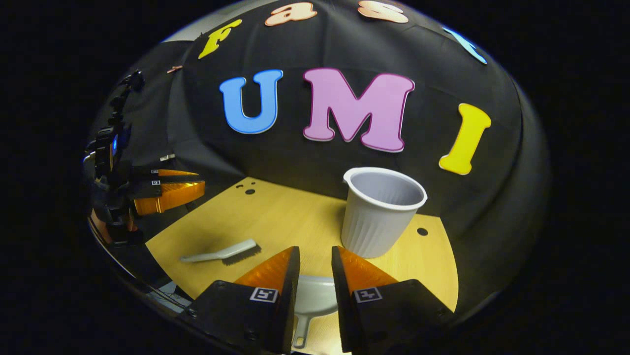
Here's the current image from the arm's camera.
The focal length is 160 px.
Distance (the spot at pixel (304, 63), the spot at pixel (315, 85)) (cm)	11
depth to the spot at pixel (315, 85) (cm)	44
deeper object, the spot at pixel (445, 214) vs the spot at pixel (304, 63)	spot at pixel (445, 214)
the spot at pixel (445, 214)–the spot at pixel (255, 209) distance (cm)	88
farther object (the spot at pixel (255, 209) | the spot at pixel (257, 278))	spot at pixel (255, 209)
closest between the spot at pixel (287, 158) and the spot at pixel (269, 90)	spot at pixel (269, 90)
